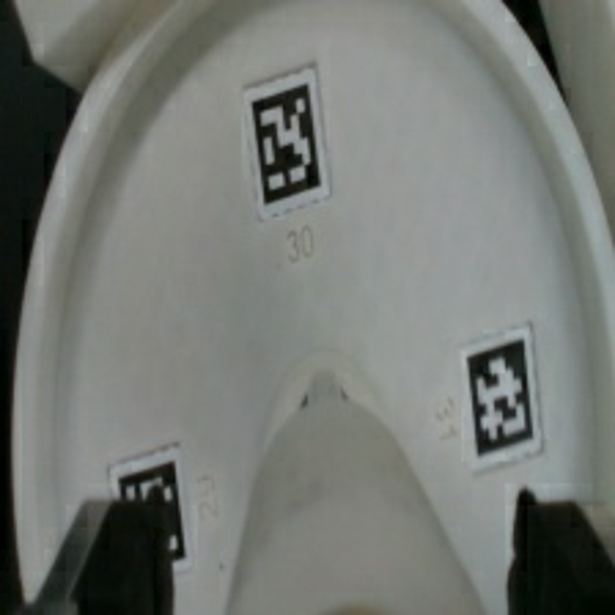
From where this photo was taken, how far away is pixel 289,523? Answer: Pixel 289,523 has a depth from the camera of 6.6 centimetres.
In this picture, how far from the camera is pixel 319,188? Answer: Pixel 319,188 is at a depth of 15.4 centimetres.
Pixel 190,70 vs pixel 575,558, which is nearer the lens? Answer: Between pixel 190,70 and pixel 575,558, the lens is nearest to pixel 575,558.
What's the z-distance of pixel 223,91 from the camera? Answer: From the viewpoint of this photo, pixel 223,91 is 15.1 centimetres away.
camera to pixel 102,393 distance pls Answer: The range from the camera to pixel 102,393 is 15.4 centimetres.
